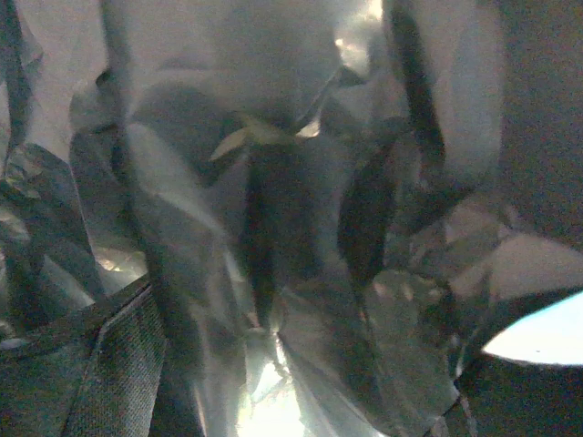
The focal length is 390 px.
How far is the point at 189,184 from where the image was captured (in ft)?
0.439

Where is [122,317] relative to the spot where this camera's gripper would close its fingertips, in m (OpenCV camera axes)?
(-0.032, 0.004, -0.057)

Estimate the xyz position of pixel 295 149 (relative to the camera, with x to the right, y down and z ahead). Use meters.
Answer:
(0.001, -0.023, 0.134)

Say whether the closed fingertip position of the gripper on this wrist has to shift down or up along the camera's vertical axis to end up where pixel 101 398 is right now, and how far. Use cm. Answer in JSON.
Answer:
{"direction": "down", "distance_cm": 1.9}

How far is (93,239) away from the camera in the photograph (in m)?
0.149

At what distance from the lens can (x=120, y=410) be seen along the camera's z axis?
0.091 m

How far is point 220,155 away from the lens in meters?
0.133

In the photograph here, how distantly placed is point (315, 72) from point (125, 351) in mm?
102

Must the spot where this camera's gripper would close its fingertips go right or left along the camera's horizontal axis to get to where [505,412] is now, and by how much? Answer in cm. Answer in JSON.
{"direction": "right", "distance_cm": 4.1}

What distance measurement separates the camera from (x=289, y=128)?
5.28 inches

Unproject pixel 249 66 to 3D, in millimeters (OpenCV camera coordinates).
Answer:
(-14, -51, 130)

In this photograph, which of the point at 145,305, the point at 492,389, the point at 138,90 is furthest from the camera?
the point at 138,90

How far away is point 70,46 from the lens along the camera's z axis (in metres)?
0.131

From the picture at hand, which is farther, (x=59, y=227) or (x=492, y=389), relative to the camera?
(x=59, y=227)

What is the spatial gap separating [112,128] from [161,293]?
0.061m

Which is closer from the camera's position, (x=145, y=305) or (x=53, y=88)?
(x=145, y=305)

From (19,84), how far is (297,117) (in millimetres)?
99

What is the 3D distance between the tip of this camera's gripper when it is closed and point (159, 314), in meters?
0.043

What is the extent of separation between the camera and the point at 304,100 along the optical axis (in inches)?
5.25

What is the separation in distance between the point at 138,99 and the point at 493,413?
12.7 centimetres

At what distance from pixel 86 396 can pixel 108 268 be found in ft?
0.284

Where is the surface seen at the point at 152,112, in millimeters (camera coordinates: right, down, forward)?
(-47, -36, 130)

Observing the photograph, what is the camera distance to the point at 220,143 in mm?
133

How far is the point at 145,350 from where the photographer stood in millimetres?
109

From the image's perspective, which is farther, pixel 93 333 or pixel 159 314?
pixel 159 314

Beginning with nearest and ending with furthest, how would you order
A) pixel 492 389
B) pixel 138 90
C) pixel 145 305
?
pixel 492 389, pixel 145 305, pixel 138 90

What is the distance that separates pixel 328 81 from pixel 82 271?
119 millimetres
